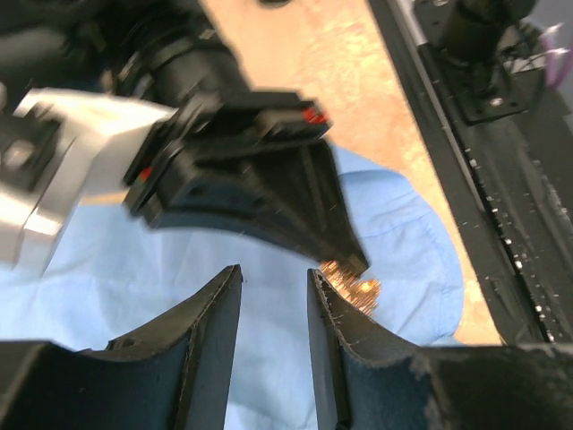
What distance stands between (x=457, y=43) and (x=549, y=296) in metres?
0.28

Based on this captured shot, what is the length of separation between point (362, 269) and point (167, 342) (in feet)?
0.46

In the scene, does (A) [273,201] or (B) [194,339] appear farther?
(A) [273,201]

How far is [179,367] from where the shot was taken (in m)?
0.07

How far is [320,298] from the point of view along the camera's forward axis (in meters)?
0.11

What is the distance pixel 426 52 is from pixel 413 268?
28.5cm

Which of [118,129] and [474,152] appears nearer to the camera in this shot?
[118,129]

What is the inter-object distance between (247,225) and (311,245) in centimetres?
3.5

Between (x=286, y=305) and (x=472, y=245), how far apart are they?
19.6 centimetres

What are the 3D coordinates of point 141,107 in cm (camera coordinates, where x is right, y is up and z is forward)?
(-5.9, 4.3, 13.6)

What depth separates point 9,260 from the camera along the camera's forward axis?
122mm

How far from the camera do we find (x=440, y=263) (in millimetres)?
302

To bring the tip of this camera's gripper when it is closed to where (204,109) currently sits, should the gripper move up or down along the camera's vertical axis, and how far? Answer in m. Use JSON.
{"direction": "up", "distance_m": 0.066}

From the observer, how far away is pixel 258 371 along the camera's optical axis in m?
0.30

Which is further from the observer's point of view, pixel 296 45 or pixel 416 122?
pixel 296 45

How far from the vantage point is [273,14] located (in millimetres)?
481

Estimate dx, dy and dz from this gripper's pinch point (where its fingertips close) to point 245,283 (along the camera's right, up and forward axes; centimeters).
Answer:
(-3.7, -3.9, 19.0)

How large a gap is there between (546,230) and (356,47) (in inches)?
12.07

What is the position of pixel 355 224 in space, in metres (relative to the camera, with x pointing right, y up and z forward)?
(0.064, -0.007, 0.353)

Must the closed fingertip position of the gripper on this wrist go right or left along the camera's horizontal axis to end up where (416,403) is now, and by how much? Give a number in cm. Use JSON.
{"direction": "right", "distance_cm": 2.0}

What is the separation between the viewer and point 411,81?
42.3cm

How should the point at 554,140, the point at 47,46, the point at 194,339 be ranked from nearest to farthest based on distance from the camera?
1. the point at 194,339
2. the point at 47,46
3. the point at 554,140

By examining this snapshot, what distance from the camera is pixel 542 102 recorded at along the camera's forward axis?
1.272 feet

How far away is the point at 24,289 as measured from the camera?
1.126 feet

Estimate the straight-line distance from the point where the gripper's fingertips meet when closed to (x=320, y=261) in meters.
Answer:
0.05

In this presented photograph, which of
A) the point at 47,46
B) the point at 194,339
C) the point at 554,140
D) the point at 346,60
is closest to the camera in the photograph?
the point at 194,339

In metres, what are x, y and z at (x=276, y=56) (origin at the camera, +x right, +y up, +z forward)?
(-0.021, 0.209, 0.452)
